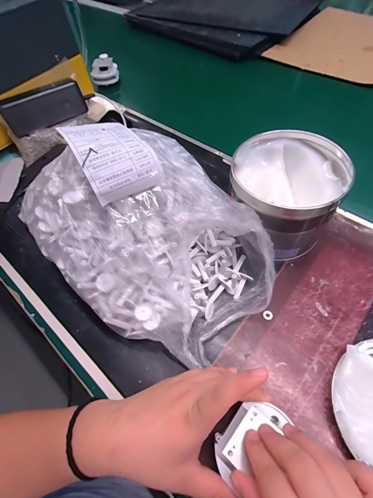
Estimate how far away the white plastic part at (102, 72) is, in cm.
59.3
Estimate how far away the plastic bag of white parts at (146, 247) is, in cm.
28.0
